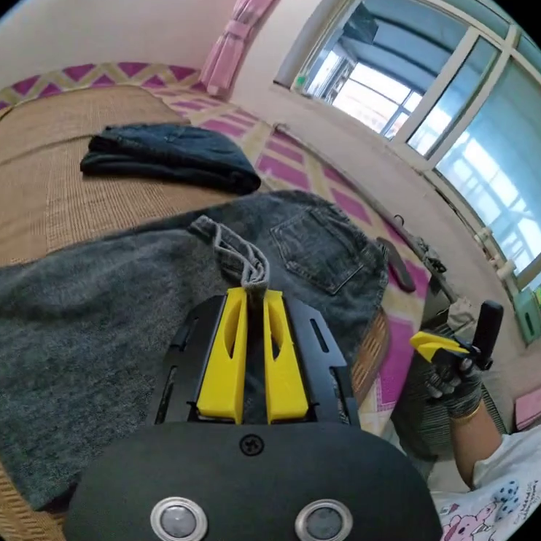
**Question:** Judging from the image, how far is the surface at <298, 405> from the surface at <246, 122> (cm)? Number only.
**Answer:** 118.8

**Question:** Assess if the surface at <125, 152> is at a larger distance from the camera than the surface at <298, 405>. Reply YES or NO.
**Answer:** YES

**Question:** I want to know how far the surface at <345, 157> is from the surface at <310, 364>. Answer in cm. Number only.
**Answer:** 111.7

